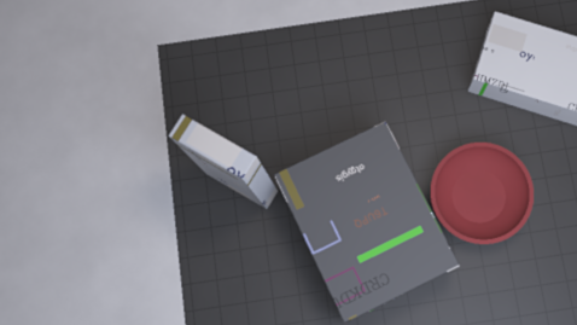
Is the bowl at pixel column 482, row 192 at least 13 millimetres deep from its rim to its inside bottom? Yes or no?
Yes.
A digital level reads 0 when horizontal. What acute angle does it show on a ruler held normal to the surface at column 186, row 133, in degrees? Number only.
90
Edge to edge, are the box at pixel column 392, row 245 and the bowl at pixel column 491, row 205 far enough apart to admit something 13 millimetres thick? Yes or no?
No.
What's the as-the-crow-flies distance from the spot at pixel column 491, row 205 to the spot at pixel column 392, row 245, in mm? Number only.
136
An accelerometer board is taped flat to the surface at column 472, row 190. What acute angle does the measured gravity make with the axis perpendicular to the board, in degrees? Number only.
0
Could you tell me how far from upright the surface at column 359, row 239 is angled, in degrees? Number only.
90
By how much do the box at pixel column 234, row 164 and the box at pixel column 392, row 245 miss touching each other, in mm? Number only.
5
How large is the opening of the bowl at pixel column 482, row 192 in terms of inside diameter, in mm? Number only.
99
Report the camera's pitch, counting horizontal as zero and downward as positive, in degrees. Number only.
77
